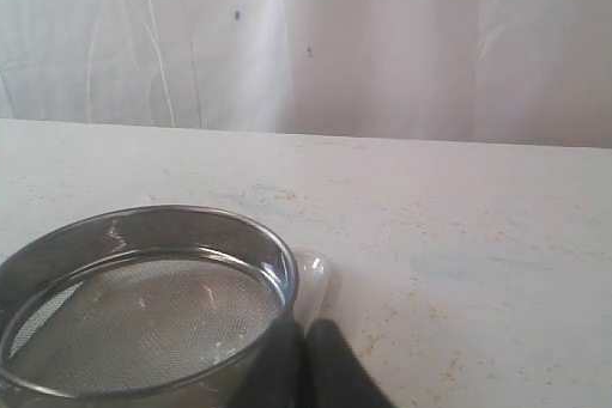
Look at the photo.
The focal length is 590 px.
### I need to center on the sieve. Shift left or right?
left

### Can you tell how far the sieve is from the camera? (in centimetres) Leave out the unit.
42.3

